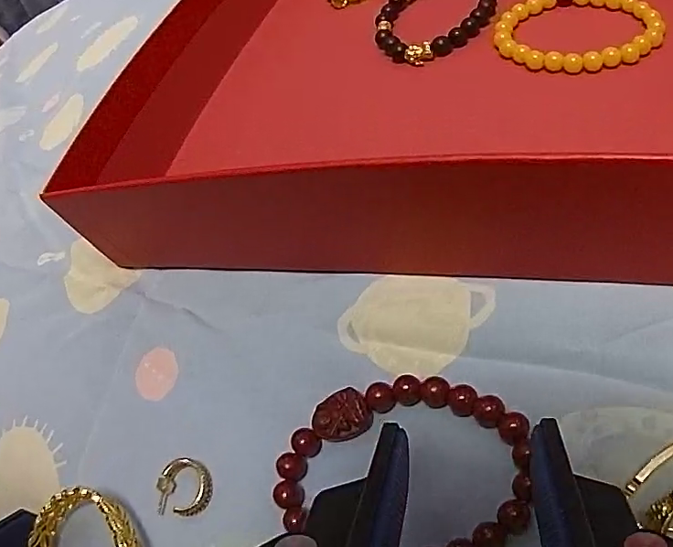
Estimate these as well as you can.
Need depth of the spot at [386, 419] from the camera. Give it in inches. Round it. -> The spot at [386, 419] sits about 6 inches away.
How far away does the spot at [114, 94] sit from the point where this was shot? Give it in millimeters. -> The camera is 216 millimeters from the spot at [114, 94].
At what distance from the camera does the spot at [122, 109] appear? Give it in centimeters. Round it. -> About 22 centimeters.
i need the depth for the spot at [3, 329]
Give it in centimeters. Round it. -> It's about 25 centimeters away.
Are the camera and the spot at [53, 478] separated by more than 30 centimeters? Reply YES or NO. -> NO
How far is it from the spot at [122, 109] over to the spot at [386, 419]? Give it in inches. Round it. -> Looks like 7 inches.
